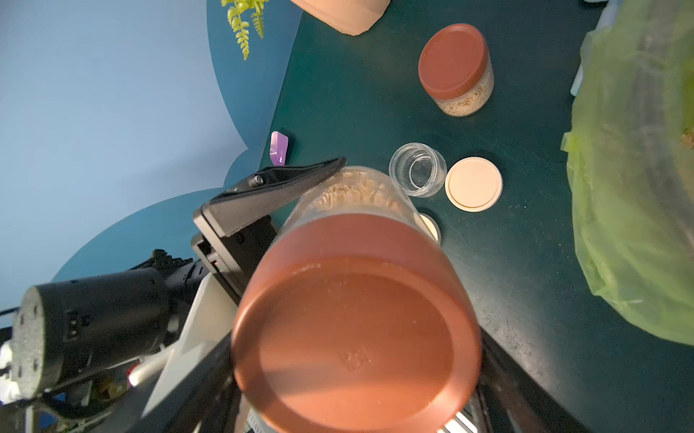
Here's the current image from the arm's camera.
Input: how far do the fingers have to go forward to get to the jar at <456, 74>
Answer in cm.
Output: 27.3 centimetres.
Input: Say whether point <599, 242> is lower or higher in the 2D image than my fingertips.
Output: Higher.
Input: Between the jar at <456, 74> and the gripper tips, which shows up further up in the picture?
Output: The jar at <456, 74>.
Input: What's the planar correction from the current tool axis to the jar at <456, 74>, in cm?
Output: 13.2 centimetres right / 8.5 centimetres up.
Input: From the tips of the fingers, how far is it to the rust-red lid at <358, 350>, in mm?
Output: 21 millimetres.
